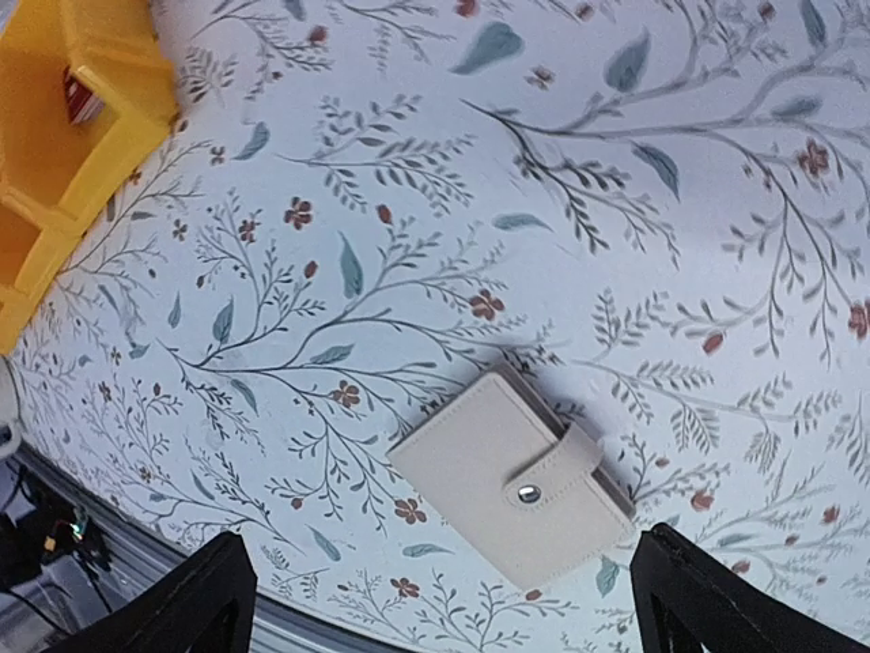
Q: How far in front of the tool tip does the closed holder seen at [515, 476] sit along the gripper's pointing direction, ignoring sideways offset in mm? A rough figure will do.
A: 84
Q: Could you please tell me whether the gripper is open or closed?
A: Open
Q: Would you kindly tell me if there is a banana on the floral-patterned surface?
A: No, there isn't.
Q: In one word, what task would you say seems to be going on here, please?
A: Grasping
